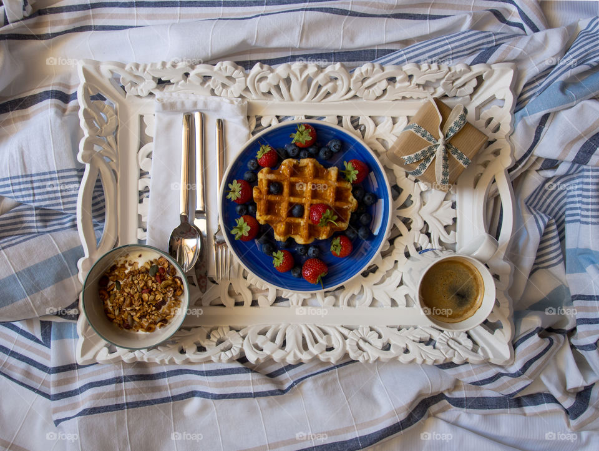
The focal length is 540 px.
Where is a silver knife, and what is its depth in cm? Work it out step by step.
Location: (201, 202)
Opposite edges: (198, 111), (202, 291)
Size in pixels = √((202 − 198)² + (291 − 111)²) = 180 px
Actual size ≈ 22.2 cm
Depth = focal length × actual size / size in pixels = 540 × 22.2 / 180 = 66.6 cm
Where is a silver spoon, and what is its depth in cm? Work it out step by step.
Location: (185, 230)
Opposite edges: (185, 272), (186, 113)
Size in pixels = √((186 − 185)² + (272 − 113)²) = 159 px
Actual size ≈ 19.4 cm
Depth = focal length × actual size / size in pixels = 540 × 19.4 / 159 = 65.9 cm
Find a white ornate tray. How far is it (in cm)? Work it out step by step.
Location: (364, 298)
Opposite edges: (83, 179), (510, 235)
Size in pixels = √((510 − 83)² + (235 − 179)²) = 431 px
Actual size ≈ 53.7 cm
Depth = focal length × actual size / size in pixels = 540 × 53.7 / 431 = 67.3 cm
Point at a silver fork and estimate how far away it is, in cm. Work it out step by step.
Location: (218, 234)
Opposite edges: (219, 119), (222, 279)
Size in pixels = √((222 − 219)² + (279 − 119)²) = 160 px
Actual size ≈ 19.8 cm
Depth = focal length × actual size / size in pixels = 540 × 19.8 / 160 = 66.8 cm
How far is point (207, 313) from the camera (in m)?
0.680
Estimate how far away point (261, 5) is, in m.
0.740
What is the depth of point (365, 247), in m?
0.676
